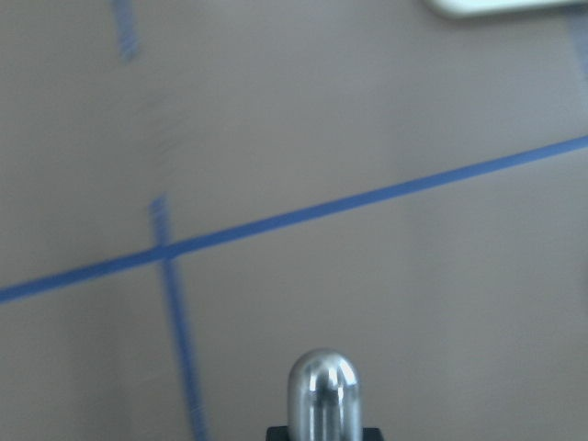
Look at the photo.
**Question:** From the camera's point of view, which is nearer: the point at <347, 404> or the point at <22, 112>?
**Answer:** point at <347, 404>

**Question:** So how far is the point at <559, 267> from the point at <22, 112>? Report lengths in metres. Digits only.
**Answer:** 0.446

**Question:** Compute the depth of the point at <202, 247> in camera coordinates. Report lengths in metres. Digits only.
**Answer:** 0.318

